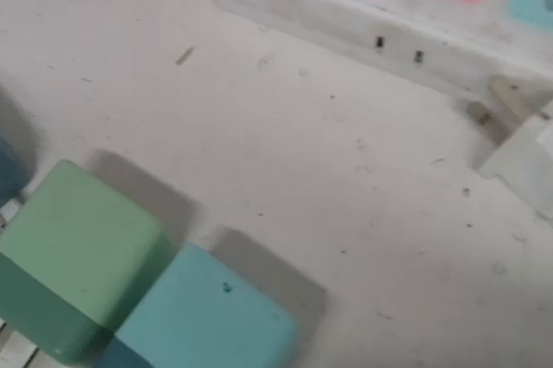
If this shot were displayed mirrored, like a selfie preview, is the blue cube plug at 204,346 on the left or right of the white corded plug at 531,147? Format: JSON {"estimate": "right"}
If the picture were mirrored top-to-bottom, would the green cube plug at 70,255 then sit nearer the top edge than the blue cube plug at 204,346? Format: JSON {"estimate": "no"}
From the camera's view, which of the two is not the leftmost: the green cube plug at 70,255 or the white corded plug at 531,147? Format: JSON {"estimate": "the white corded plug"}
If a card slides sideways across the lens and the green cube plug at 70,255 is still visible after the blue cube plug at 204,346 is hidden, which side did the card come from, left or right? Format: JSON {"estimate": "right"}
